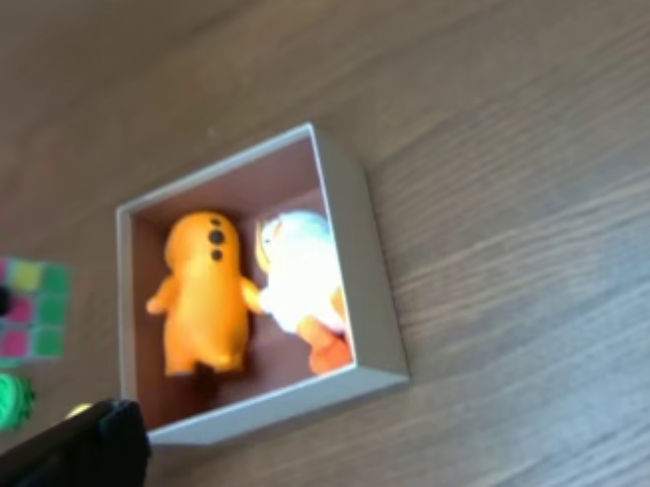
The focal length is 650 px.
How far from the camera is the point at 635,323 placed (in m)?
0.424

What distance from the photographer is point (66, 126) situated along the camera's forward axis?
80.7cm

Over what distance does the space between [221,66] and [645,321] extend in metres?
0.500

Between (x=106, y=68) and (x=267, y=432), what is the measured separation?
18.33 inches

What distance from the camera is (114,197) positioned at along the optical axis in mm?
727

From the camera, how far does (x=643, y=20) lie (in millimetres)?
479

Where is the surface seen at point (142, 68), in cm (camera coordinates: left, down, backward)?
(20.5, -20.1, -77.2)

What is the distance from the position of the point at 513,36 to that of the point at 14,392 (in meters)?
0.572

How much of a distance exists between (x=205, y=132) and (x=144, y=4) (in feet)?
0.503

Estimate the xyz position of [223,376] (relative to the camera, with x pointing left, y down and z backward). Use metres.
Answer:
(0.083, 0.113, -0.585)

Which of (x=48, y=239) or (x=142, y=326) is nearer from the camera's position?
(x=142, y=326)

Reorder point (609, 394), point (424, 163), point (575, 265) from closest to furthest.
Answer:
1. point (609, 394)
2. point (575, 265)
3. point (424, 163)

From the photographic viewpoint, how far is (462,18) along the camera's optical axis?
1.869ft

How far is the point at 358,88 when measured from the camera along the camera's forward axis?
606 mm

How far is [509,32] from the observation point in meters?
0.540

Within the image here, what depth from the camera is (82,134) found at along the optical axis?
0.787m

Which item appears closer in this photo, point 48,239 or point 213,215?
point 213,215

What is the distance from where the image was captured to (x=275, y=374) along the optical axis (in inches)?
22.07

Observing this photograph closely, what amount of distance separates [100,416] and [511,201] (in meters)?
0.443

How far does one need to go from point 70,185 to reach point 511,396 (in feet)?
1.790

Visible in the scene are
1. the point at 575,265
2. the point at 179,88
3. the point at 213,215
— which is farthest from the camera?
the point at 179,88

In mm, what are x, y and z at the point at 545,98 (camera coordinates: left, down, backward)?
(-182, -120, -505)

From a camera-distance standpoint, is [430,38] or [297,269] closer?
[297,269]
